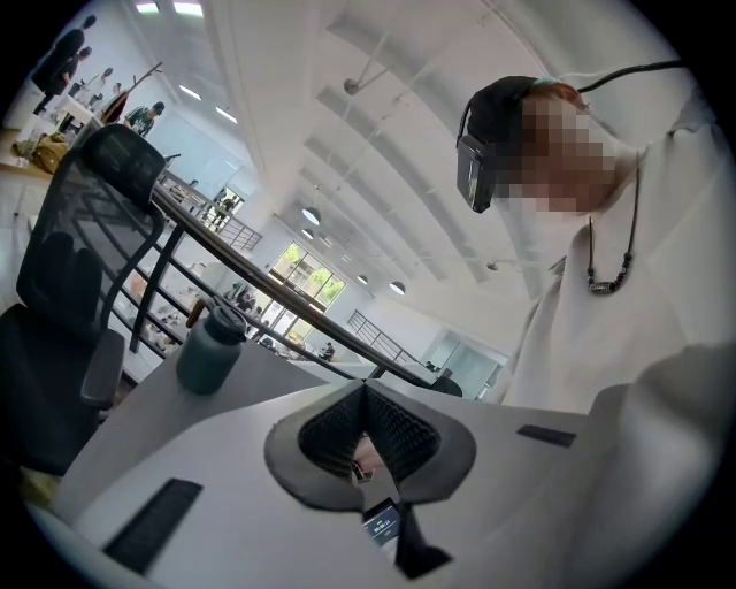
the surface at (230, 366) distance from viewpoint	0.336 m
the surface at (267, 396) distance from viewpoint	0.472 m
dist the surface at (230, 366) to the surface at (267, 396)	0.208 m
